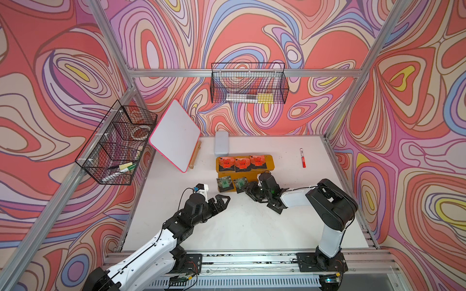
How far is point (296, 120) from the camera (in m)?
1.172
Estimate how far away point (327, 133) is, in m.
1.235
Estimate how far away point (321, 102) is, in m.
1.071
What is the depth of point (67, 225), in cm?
59.7
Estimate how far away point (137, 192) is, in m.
1.014
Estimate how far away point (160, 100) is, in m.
1.048
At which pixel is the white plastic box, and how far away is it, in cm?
(222, 137), 119.3 cm
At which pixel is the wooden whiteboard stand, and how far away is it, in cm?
(195, 156), 105.4 cm
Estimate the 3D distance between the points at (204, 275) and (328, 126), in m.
1.128
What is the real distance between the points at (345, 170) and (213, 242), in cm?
87.2
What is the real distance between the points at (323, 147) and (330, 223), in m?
0.779
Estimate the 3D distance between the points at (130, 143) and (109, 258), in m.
0.538
